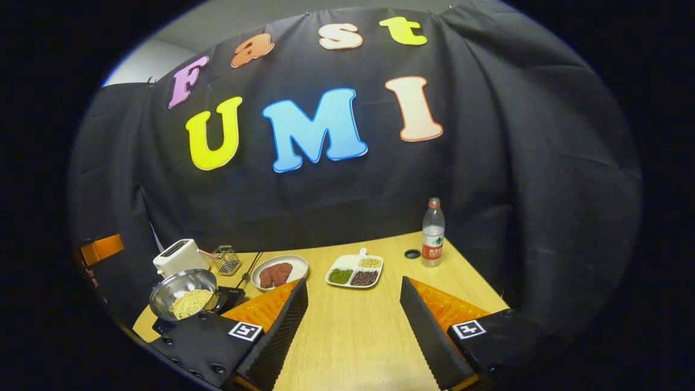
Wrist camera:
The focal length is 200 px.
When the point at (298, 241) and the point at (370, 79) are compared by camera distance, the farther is the point at (298, 241).
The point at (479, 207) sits 25.9 in from the camera.
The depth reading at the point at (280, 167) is 26.8 in.
